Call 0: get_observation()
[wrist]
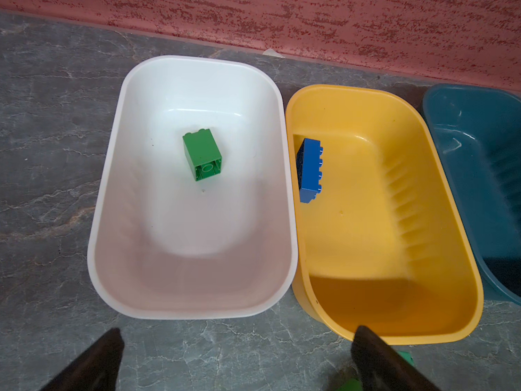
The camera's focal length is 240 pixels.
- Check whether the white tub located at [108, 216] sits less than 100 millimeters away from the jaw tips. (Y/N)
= N.
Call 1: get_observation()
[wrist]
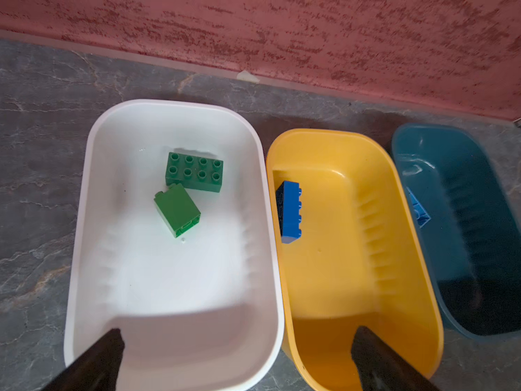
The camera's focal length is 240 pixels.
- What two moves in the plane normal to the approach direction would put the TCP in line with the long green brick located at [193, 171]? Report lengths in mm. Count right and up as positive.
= [-46, +2]
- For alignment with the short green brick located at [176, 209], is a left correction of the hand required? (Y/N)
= Y.
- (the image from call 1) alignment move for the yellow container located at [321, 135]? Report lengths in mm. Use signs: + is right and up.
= [+102, +34]
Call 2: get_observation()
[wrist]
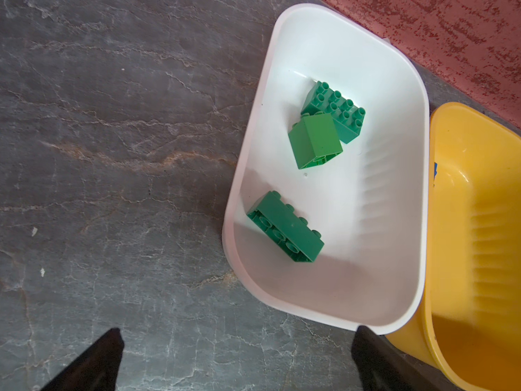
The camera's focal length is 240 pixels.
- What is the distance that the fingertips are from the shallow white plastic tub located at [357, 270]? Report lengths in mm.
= 171
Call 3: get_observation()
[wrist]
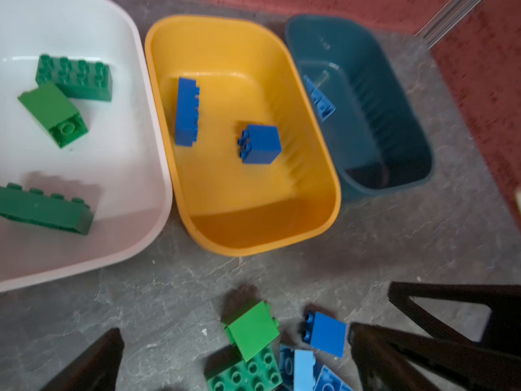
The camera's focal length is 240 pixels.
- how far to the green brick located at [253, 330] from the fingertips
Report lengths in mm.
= 127
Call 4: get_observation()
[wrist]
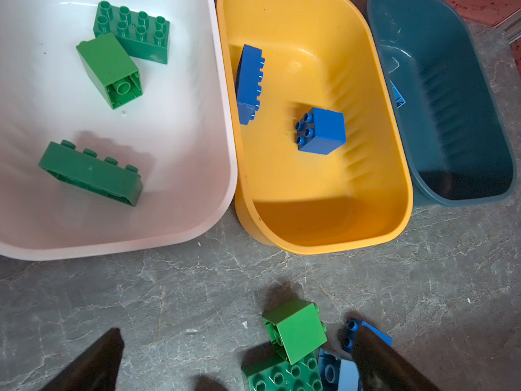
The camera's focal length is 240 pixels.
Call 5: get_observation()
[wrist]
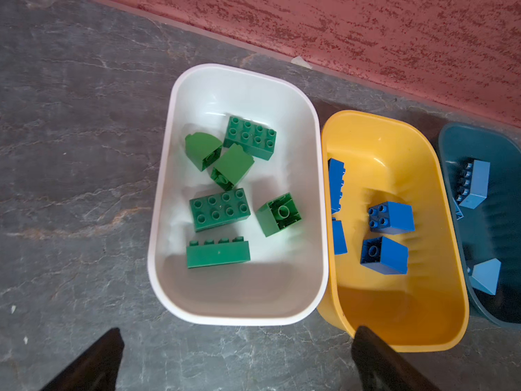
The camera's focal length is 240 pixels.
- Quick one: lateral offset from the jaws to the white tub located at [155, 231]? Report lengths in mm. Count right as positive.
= -66
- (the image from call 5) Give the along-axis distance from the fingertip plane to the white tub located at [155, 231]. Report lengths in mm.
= 106
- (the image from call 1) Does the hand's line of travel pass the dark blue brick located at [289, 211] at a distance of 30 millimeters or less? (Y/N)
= N.
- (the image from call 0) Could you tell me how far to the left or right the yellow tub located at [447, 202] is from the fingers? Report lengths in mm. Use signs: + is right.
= +210
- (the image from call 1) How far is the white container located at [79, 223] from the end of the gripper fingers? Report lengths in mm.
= 159
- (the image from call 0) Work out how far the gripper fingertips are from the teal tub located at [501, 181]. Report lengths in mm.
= 428
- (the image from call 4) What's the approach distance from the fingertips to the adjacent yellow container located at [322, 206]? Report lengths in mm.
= 168
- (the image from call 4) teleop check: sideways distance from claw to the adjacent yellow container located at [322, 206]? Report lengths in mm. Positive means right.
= +95
